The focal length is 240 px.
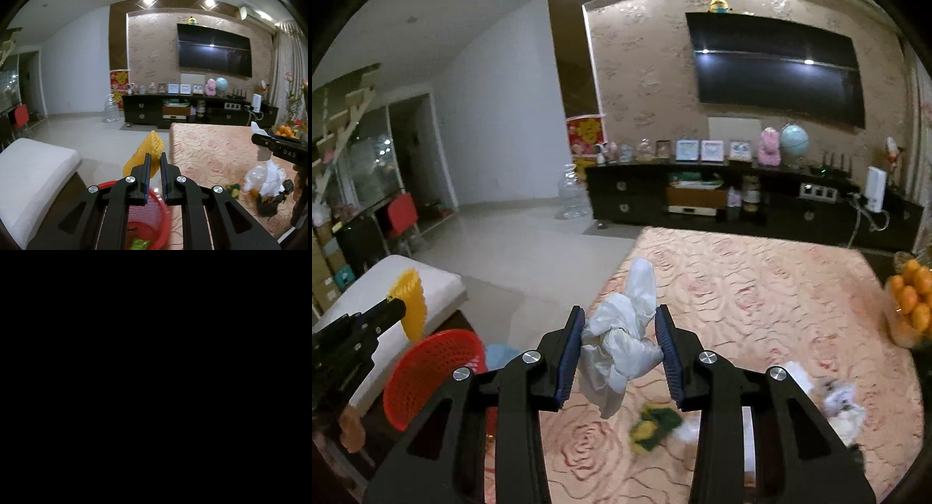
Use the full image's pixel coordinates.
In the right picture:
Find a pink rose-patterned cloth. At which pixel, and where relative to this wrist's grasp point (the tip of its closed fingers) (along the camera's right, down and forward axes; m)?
(757,294), offset (0.250, 0.034, 0.253)

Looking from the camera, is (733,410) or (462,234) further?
(462,234)

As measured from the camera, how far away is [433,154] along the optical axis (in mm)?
2688

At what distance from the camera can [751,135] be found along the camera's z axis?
1286 millimetres

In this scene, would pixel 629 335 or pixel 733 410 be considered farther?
pixel 629 335

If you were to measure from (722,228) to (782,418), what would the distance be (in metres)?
1.388

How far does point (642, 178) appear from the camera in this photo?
1.351m

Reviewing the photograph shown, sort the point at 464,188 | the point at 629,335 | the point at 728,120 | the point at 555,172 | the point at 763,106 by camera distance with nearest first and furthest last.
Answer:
the point at 629,335 → the point at 763,106 → the point at 728,120 → the point at 555,172 → the point at 464,188

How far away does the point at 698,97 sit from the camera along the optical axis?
121.0cm

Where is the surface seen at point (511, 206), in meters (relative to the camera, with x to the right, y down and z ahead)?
(-1.250, -0.569, 2.531)

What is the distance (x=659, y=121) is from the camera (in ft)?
4.992

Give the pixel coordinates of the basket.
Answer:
(428, 376)

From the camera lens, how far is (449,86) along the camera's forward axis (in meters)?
1.963

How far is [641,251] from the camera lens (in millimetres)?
566

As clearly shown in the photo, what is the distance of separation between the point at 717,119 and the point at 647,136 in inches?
21.26

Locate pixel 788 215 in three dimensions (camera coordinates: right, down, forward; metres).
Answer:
(0.891, -0.214, 1.034)

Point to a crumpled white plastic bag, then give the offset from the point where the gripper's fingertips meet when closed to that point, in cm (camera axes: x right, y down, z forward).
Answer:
(622, 341), offset (0.0, 0.2, -2.6)

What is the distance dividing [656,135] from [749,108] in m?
0.713

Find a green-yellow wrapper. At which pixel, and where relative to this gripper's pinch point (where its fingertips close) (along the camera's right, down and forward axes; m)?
(653, 424), offset (0.034, 0.138, 0.072)

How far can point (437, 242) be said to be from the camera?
84.09 inches

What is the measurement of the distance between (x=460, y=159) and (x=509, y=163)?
1.084 metres
